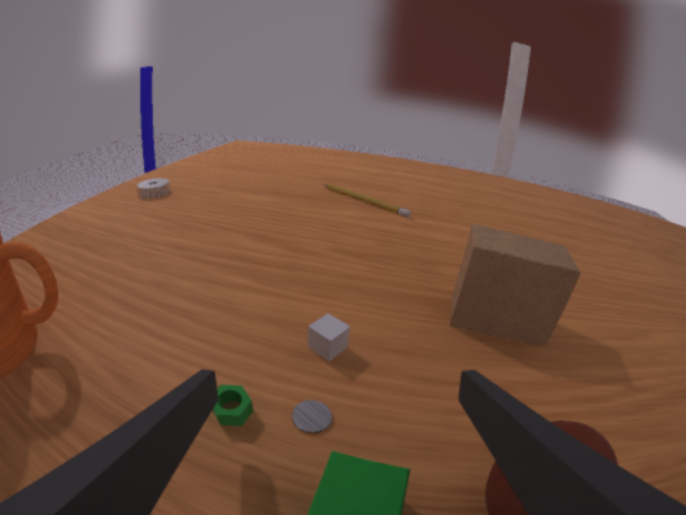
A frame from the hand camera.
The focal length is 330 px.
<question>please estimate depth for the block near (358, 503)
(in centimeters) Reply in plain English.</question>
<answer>From the lens, the block near (358, 503) is about 9.2 cm away.</answer>
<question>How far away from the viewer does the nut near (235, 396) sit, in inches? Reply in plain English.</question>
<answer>From where the picture was taken, the nut near (235, 396) is about 6.1 in away.</answer>
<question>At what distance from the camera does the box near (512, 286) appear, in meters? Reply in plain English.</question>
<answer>The box near (512, 286) is at a depth of 0.198 m.</answer>
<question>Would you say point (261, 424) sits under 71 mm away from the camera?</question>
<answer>no</answer>
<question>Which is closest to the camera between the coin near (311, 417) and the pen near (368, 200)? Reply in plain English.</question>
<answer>The coin near (311, 417) and the pen near (368, 200) differ in depth, and the closer of them is the coin.</answer>
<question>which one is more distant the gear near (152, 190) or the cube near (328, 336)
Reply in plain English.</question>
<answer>Checking the gear near (152, 190) against the cube near (328, 336), the farther from the camera turns out to be the gear.</answer>
